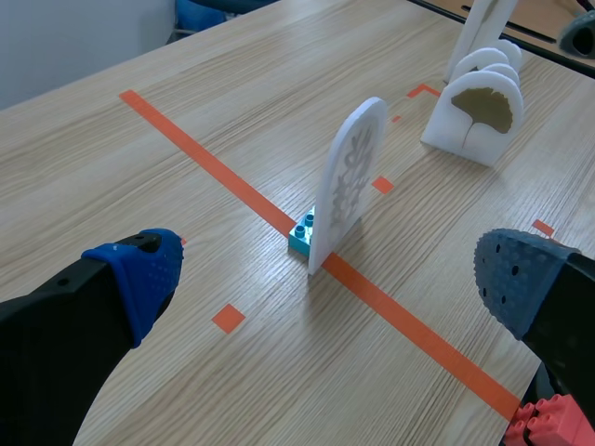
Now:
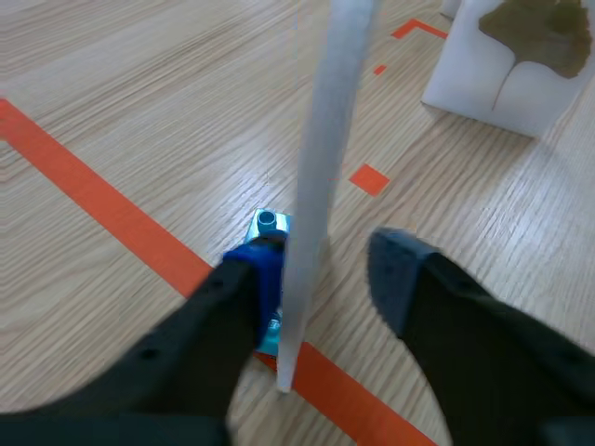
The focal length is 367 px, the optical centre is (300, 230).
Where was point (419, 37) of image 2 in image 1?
[425, 97]
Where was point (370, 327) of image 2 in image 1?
[376, 256]
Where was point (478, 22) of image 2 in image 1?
[451, 100]
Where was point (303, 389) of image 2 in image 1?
[341, 279]
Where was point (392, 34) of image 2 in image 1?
[407, 95]
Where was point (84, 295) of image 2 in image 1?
[234, 230]
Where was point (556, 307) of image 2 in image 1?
hidden
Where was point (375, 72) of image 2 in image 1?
[393, 120]
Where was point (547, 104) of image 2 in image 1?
[493, 147]
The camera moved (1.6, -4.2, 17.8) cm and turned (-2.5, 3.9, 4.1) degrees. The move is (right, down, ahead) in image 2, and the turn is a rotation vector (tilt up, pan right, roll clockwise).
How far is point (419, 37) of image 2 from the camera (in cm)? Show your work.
Same point in image 1: (425, 97)
Lens distortion: small
Without the rotation = (425, 97) rotated by (2.5, -3.9, -4.1) degrees = (389, 74)
Parallax in y = 74 - 37 = 37 px
Pixels from centre = 74 - 230 = -156 px
Depth = (focal length × move down - pixels from centre × move ahead) / parallax = (367 × (-4.2) - (-156) × 17.8) / 37 = (-1541.4 - (-2776.8)) / 37 = 1235.4 / 37 = 33.4 cm
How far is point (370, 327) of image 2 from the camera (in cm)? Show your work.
Same point in image 1: (376, 256)
Lens distortion: small
Without the rotation = (376, 256) rotated by (2.5, -3.9, -4.1) degrees = (351, 235)
Parallax in y = 235 - 327 = -92 px
Pixels from centre = 235 - 230 = 5 px
Depth = (focal length × move down - pixels from centre × move ahead) / parallax = (367 × (-4.2) - 5 × 17.8) / (-92) = (-1541.4 - 89) / (-92) = -1630.4 / (-92) = 17.7 cm
